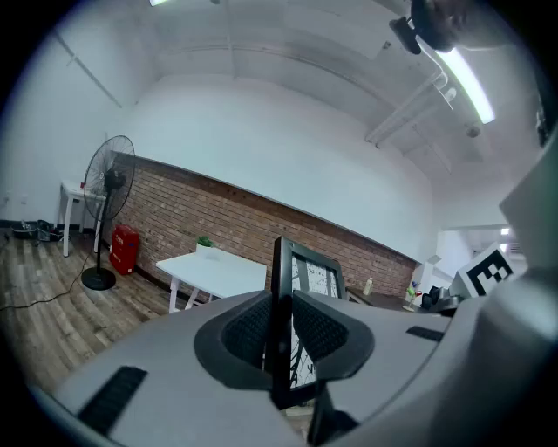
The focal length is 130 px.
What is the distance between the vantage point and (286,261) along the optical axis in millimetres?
125

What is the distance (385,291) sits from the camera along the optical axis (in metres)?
1.582

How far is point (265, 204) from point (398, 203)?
1857 millimetres

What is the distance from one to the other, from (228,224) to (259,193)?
0.468 metres

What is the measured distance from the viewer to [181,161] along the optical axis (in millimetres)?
1188

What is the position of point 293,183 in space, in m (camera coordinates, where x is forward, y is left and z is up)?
(1.324, -0.131, 0.425)

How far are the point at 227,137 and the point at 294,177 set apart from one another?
88.8cm

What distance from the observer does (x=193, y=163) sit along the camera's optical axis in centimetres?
120.6

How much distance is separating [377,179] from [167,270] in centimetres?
223.5

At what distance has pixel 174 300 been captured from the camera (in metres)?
0.557

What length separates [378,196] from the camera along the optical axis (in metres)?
1.454

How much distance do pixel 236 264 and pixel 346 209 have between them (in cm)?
127.0

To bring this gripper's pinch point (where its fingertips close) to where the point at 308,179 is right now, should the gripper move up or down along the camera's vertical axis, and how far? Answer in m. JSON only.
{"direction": "up", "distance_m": 0.537}

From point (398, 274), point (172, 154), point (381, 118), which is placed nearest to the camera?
point (172, 154)

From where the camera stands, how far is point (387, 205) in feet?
4.822

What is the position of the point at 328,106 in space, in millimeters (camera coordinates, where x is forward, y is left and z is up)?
(1424, -667, 1655)

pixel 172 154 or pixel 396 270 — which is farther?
pixel 396 270

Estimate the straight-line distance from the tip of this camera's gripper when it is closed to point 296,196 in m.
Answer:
1.268

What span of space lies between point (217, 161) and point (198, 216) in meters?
0.621

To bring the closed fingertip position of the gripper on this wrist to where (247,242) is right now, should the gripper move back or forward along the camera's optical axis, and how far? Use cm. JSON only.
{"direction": "forward", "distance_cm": 125.6}

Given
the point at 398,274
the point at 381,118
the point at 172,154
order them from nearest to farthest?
the point at 172,154, the point at 381,118, the point at 398,274

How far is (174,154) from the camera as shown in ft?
3.866

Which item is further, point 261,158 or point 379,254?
point 379,254

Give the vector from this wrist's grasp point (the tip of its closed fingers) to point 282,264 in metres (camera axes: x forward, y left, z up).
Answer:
(0.012, 0.006, 0.016)

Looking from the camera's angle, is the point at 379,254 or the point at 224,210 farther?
the point at 379,254

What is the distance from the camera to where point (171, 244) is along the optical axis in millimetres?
1251

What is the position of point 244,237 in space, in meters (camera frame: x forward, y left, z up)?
(1.366, 0.383, -0.130)
